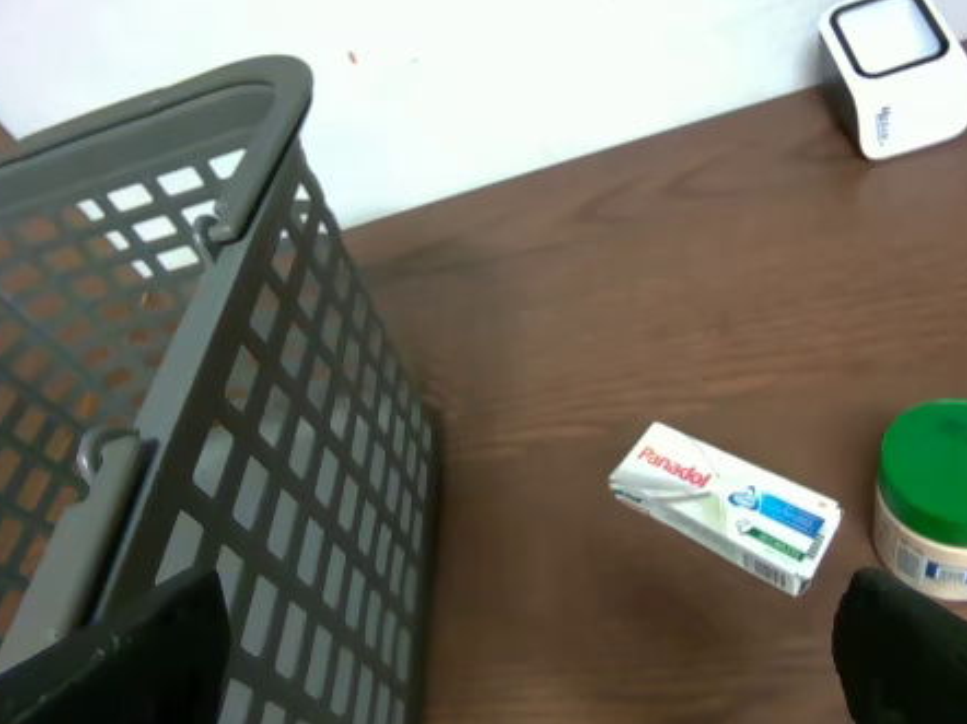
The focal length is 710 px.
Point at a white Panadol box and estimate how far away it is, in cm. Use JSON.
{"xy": [734, 506], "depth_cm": 38.8}
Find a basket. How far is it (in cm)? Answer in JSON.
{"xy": [18, 302], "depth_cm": 43.2}
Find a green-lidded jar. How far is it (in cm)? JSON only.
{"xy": [961, 475], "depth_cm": 30.6}
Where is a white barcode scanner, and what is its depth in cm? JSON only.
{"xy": [900, 73], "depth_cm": 53.9}
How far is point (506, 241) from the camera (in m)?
0.663
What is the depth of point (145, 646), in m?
0.076
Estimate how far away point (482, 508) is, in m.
0.473
